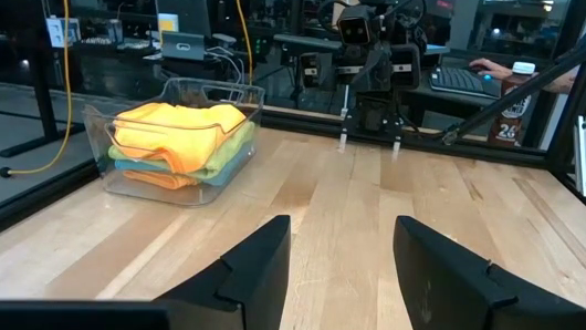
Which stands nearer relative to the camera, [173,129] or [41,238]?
[41,238]

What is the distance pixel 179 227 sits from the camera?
40.8 cm

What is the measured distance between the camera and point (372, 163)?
613 millimetres

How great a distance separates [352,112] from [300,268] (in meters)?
0.47

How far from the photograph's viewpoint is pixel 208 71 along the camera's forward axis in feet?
7.58

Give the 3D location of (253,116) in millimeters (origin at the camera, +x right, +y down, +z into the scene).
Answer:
(-60, -75, 564)

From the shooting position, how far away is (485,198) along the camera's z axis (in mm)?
530

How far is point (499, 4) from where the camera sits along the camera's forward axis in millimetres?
2143

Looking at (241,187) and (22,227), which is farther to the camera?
(241,187)

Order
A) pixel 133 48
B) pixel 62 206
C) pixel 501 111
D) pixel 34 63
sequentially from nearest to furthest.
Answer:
pixel 62 206 < pixel 501 111 < pixel 133 48 < pixel 34 63

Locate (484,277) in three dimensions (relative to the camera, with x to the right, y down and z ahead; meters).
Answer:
(0.035, 0.021, 0.064)

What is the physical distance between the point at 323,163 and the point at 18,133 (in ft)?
10.88

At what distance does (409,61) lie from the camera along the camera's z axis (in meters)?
0.52

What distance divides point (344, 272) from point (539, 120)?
66.6 centimetres

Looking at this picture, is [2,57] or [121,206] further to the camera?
[2,57]

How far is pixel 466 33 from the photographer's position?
222.0 centimetres

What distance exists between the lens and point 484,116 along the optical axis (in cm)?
70.1

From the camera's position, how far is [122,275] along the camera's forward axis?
1.096 ft

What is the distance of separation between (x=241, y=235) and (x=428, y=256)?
0.34 m

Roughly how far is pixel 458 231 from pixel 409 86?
22.2cm

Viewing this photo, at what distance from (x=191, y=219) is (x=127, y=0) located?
2732 mm

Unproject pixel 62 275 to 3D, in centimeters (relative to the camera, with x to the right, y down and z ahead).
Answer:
(-20.8, 10.0, 33.1)

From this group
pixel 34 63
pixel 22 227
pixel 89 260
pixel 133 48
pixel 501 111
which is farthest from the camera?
pixel 34 63
